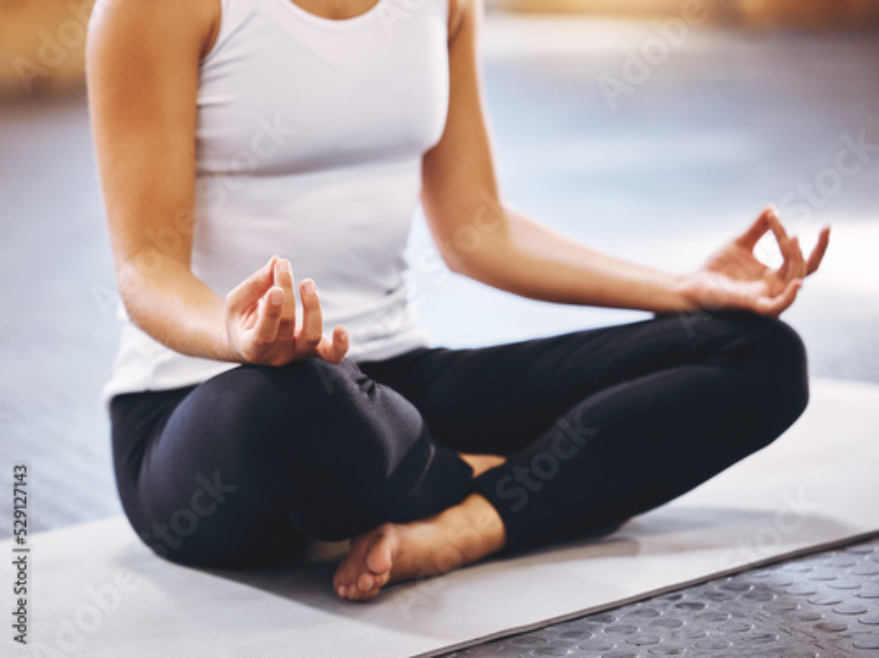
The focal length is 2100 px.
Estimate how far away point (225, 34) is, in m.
1.95
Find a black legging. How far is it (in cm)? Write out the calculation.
Location: (435, 409)
Endpoints: (118, 482), (804, 387)
Size in pixels = √((804 - 118)² + (482 - 387)²) = 693 px
True size ≈ 68.0 cm
Depth = focal length · true size / size in pixels = 2100 · 68.0 / 693 = 206.1 cm
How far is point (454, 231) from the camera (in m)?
2.21
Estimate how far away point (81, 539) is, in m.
2.16
